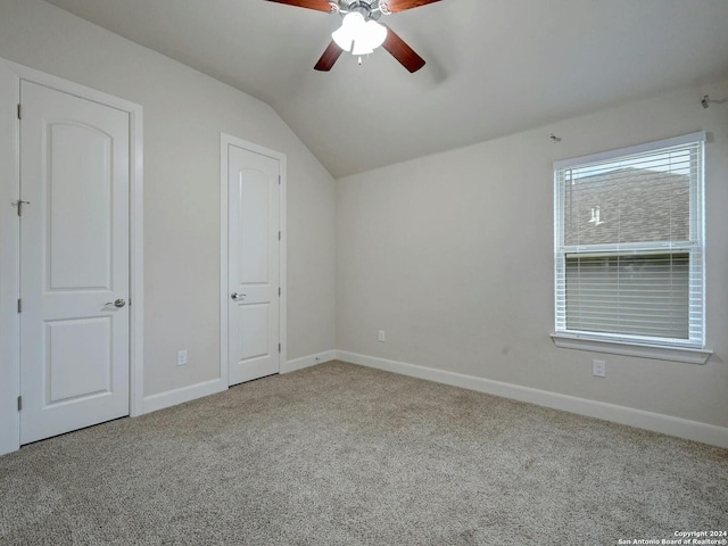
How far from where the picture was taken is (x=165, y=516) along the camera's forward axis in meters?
1.64

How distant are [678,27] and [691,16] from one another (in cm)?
7

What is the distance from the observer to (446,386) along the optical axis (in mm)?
3598

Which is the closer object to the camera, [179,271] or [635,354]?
[635,354]

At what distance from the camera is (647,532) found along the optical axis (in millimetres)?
1558

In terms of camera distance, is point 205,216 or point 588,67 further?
point 205,216

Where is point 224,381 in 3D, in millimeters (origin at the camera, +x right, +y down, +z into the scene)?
(-1345, 1049, 3428)

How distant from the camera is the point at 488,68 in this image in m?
2.74

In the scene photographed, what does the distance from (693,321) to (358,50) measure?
2.86m

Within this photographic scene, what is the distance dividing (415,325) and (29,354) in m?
3.22

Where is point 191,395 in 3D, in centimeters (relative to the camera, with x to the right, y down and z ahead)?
(-154, 109, 317)

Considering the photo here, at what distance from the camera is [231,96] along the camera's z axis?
3.50 meters

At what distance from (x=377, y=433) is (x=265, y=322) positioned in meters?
1.86

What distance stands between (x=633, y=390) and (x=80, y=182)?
4.33 m

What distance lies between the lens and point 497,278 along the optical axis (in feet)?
10.9

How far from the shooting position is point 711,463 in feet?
6.95

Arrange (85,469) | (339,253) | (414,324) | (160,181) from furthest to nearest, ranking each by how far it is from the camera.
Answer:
(339,253), (414,324), (160,181), (85,469)

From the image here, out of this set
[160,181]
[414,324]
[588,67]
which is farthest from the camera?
[414,324]

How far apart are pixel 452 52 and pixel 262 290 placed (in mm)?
2800

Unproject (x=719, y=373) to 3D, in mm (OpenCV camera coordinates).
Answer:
(2354, 667, 2352)

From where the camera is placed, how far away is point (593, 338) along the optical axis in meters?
2.81

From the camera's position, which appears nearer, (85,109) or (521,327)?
(85,109)

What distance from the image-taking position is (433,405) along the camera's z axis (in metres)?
3.07
